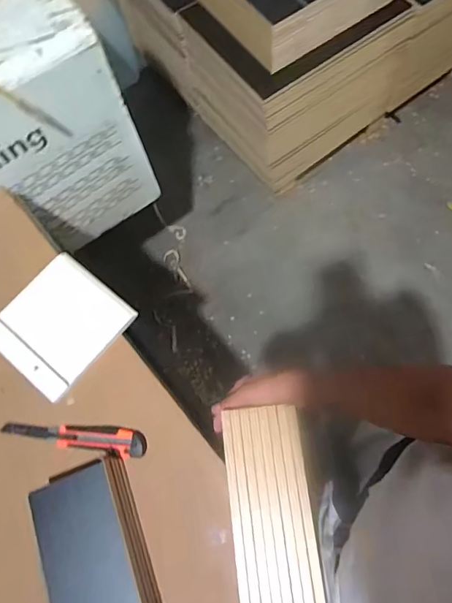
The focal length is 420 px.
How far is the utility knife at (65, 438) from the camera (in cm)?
66.3
